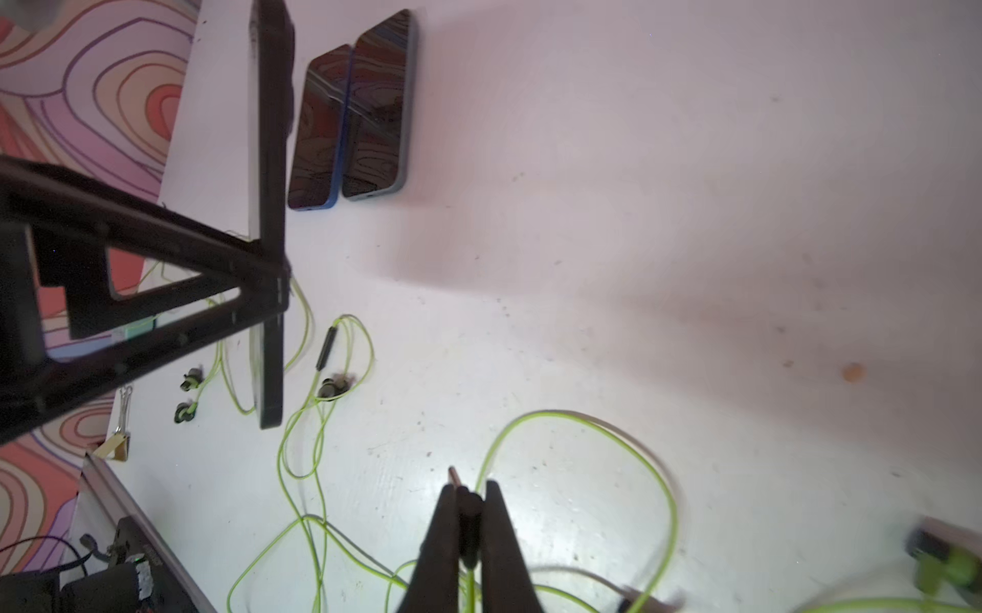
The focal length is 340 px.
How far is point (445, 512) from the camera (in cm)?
8.1
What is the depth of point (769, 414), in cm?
15.2
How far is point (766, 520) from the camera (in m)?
0.147
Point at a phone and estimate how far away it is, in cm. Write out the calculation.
Pixel: (312, 192)
Edges: (311, 209), (331, 50)
Size in pixels = √((331 - 311)² + (209 - 50)²) = 160 px
Real size ≈ 15.5 cm
Distance = focal length × real size / size in pixels = 340 × 15.5 / 160 = 32.9 cm
